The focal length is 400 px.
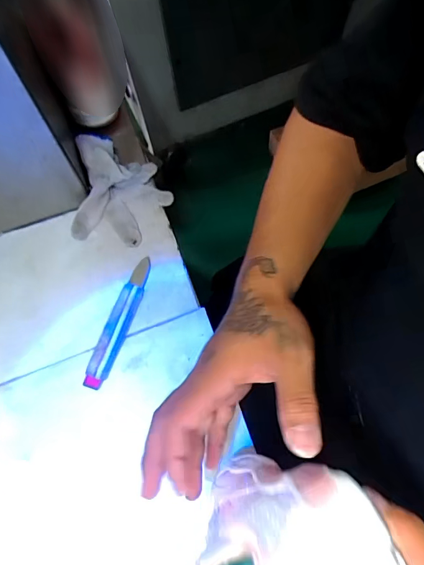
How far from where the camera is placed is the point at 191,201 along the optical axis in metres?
1.38

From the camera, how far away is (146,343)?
0.47 m

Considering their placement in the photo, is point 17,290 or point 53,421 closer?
point 53,421

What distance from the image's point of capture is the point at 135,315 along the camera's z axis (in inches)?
18.89

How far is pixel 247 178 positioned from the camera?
1450 millimetres

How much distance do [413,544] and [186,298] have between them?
0.33 metres

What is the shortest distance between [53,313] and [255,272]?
0.29 meters

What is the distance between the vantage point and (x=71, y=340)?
1.571 feet

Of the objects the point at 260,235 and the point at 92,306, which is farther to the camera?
the point at 92,306

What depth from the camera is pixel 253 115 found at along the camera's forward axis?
1.42 metres

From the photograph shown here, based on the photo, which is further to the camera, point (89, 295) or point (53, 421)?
point (89, 295)

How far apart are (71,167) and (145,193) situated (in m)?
0.10

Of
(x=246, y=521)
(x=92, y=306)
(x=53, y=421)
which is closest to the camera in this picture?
(x=246, y=521)

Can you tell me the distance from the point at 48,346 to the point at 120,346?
9.0 cm

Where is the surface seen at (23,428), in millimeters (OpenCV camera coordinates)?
(-211, 164, 443)

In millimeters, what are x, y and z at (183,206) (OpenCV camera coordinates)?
(-100, -262, 1366)

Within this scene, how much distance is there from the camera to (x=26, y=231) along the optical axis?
0.52 m

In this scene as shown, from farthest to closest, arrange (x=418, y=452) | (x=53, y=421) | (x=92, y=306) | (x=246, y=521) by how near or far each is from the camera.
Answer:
(x=92, y=306), (x=53, y=421), (x=418, y=452), (x=246, y=521)

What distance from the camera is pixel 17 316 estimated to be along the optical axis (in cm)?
48.3

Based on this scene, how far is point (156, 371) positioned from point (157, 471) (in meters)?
0.17

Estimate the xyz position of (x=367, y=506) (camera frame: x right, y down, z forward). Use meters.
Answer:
(0.089, 0.128, 0.227)

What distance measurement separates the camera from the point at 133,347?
0.46 m

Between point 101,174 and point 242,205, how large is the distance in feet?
3.06
